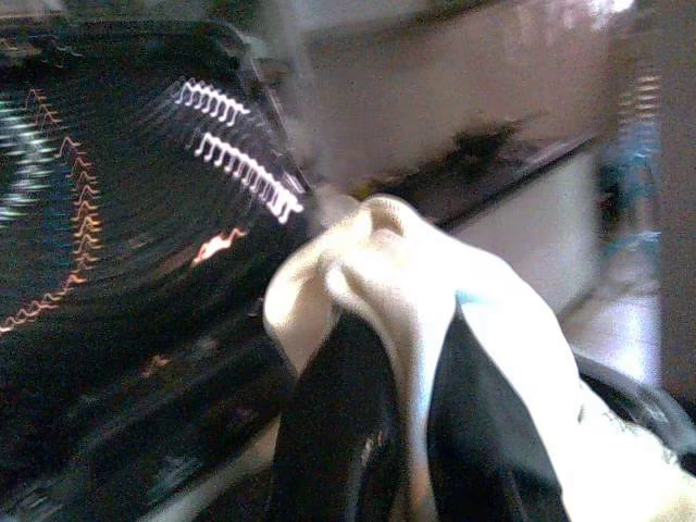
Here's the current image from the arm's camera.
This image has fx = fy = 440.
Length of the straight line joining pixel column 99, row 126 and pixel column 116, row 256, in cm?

~13.2 cm

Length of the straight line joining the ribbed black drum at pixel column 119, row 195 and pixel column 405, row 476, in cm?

~45.4 cm

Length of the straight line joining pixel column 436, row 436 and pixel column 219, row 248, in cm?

~43.6 cm

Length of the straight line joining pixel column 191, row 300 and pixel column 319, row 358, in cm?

~41.3 cm

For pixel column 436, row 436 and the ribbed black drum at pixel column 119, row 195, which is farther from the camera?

The farther one is the ribbed black drum at pixel column 119, row 195.

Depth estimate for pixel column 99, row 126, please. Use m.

That's 0.438 m.

